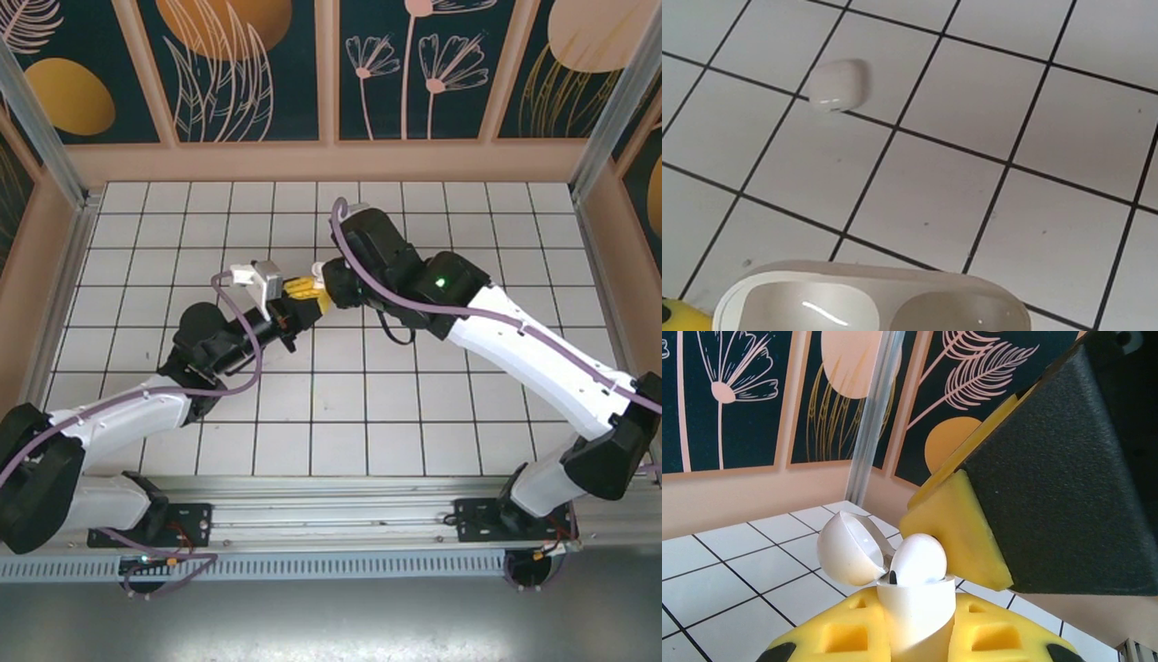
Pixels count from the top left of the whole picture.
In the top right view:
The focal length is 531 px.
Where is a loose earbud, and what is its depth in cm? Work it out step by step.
Position in the image: (835, 87)
Endpoints: (808, 85), (870, 85)
Apparent size = 870 - 808 = 62 px
Actual size ≈ 5.4 cm
Distance = focal length · actual size / apparent size = 531 · 5.4 / 62 = 46.2 cm
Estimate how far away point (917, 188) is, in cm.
42.2
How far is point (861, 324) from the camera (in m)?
0.097
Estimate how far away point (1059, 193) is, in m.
0.406
